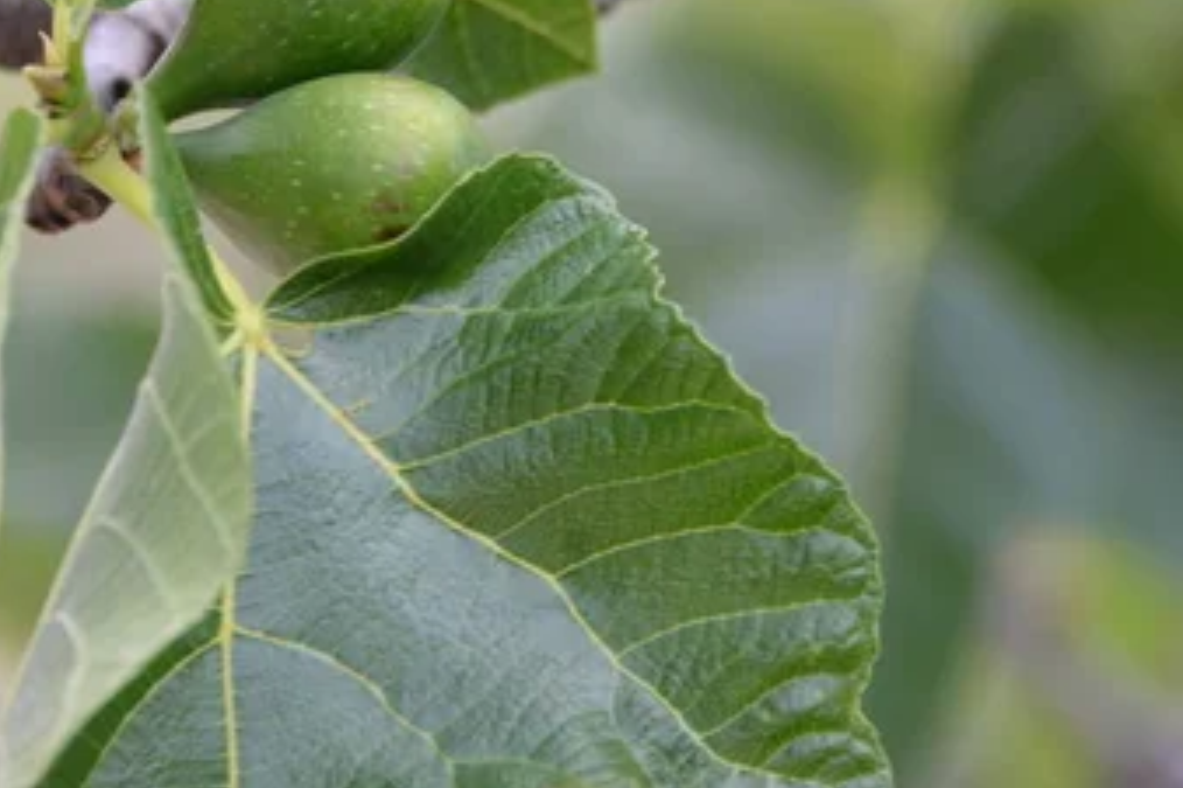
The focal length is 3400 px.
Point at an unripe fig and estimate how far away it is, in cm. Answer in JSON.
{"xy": [330, 166], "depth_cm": 39.8}
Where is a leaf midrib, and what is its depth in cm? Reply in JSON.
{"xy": [505, 555], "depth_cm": 39.6}
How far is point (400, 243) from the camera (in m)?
0.399
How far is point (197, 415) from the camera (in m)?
0.358
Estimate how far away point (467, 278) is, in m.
0.403
